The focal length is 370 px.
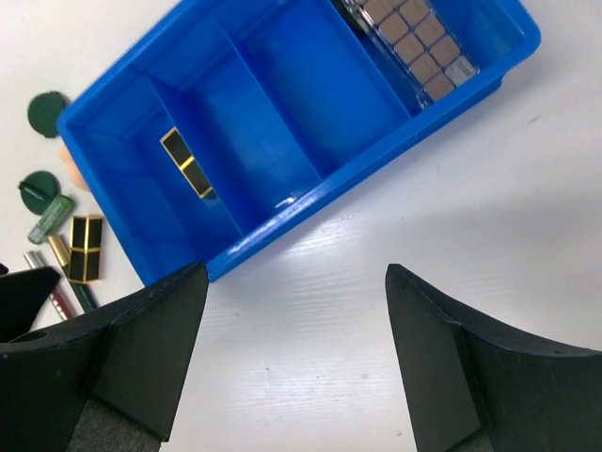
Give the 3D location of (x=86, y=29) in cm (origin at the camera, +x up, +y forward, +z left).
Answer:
(22.1, 41.6, 25.5)

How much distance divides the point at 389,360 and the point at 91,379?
316mm

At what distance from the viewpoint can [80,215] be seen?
0.429 m

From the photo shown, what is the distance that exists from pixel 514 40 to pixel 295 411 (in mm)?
373

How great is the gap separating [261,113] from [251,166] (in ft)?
0.173

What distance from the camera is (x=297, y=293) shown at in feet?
1.206

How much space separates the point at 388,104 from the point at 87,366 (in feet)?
1.042

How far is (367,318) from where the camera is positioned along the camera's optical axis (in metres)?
0.352

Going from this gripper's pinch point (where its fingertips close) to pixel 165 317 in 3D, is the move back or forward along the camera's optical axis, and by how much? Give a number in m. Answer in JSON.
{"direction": "back", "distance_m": 0.041}

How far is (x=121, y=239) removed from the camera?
0.323 m

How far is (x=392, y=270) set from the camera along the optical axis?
14.2 cm

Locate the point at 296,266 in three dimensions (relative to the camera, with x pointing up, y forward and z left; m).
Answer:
(-0.042, 0.367, 0.013)

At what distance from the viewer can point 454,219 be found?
0.329 m

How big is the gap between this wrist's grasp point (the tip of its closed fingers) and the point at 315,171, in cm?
18.6

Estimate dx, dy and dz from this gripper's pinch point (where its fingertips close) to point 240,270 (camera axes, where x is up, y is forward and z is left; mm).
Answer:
(-30, 232, 65)

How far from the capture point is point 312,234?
361 mm

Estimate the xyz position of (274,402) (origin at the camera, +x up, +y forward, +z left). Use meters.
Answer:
(-0.185, 0.378, 0.036)

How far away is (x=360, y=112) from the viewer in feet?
1.118

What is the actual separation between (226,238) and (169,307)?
0.272 metres

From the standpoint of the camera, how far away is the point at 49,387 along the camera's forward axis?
0.061m

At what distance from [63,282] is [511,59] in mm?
502

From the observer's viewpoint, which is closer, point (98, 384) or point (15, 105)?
point (98, 384)

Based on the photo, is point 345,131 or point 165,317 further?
point 345,131

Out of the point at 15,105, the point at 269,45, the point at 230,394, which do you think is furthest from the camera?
the point at 15,105

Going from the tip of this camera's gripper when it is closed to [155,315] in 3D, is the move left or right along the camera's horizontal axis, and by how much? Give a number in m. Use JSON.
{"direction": "left", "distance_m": 0.036}

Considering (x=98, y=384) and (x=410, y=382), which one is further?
(x=410, y=382)

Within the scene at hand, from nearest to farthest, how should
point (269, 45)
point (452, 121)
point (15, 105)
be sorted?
point (452, 121)
point (269, 45)
point (15, 105)
